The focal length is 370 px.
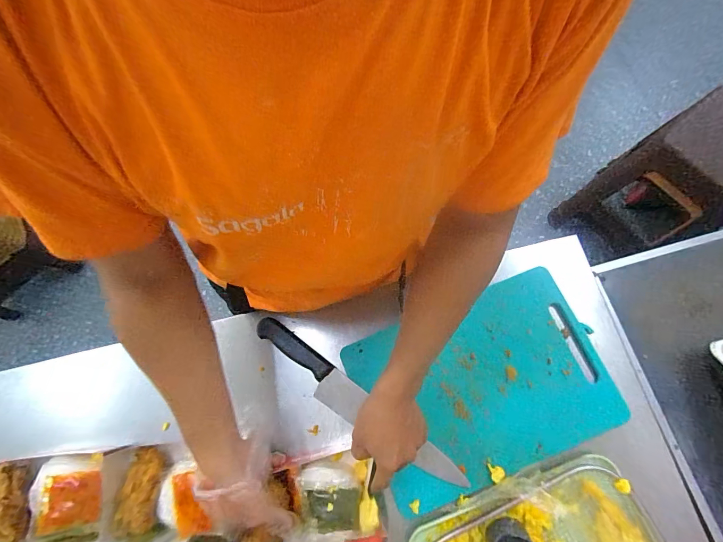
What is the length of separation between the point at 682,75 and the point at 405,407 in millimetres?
1972

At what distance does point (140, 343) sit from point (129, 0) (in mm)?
308

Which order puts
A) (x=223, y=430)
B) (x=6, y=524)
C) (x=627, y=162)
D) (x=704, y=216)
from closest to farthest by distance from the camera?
(x=223, y=430), (x=6, y=524), (x=704, y=216), (x=627, y=162)

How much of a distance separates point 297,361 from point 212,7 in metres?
0.468

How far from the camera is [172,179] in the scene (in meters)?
0.221

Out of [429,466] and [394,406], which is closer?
[394,406]

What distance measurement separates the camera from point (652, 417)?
1.721 ft

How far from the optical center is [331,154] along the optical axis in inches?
8.95

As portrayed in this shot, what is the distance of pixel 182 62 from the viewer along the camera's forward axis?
174 millimetres

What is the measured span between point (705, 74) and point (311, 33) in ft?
6.695

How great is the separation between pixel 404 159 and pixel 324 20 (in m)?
0.093

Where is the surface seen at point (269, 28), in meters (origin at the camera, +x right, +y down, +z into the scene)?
(-0.042, -0.111, 0.170)

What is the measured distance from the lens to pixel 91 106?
183 millimetres

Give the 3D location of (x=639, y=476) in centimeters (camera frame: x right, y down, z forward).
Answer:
(38.4, 28.4, 50.9)

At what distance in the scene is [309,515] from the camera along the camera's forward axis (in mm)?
463

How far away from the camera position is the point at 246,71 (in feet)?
0.593

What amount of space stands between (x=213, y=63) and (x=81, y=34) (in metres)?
0.057

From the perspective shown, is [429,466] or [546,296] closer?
[429,466]

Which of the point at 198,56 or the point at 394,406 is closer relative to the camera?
the point at 198,56

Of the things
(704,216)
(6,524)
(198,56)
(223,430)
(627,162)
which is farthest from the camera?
(627,162)

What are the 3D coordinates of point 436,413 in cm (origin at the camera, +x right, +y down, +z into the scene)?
(10.7, 20.5, 53.0)

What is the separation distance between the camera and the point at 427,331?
0.409 metres

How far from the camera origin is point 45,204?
0.240 meters
